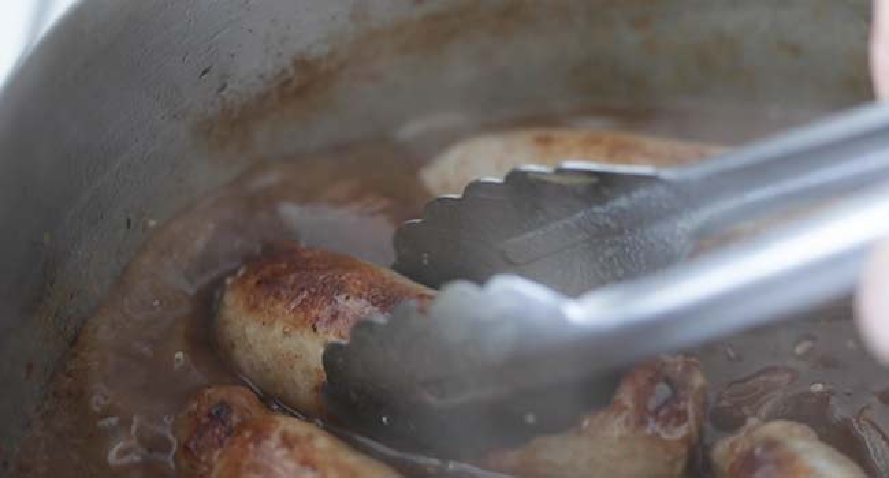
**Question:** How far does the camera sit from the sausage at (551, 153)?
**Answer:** 514 mm

